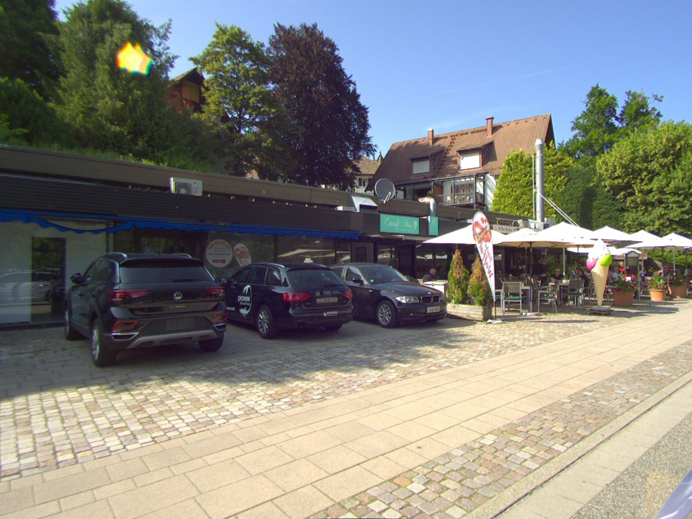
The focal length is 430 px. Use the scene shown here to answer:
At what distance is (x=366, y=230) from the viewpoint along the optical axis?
15.3 meters

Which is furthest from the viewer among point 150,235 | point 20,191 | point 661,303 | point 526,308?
point 661,303

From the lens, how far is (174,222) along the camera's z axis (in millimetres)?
10920

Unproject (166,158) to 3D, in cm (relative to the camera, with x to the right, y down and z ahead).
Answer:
(-999, -541, 2425)

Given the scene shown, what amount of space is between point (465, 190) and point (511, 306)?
2961cm

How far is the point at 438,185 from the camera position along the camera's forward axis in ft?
136

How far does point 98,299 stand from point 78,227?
6.23 metres

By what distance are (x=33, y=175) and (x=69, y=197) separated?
1958mm

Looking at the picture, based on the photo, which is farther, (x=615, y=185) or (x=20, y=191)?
(x=615, y=185)

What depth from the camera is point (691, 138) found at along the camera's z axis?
25.8 meters

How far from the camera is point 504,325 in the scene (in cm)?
960

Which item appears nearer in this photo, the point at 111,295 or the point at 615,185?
the point at 111,295

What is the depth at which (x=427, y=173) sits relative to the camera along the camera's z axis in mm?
43881

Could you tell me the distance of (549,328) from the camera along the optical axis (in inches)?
363

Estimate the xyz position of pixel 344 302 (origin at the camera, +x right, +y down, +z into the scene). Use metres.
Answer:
(-0.02, 0.81, 8.37)

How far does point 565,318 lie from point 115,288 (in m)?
10.00

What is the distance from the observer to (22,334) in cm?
870

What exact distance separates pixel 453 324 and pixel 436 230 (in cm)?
747

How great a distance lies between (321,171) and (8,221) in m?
31.8

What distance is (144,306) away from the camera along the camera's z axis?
5.89 m

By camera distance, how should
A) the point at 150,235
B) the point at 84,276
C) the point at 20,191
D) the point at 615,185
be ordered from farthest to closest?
the point at 615,185 → the point at 150,235 → the point at 20,191 → the point at 84,276

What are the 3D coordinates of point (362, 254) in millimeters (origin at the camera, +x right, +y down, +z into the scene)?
(724, -208, 18376)

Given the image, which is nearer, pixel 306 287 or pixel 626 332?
pixel 306 287
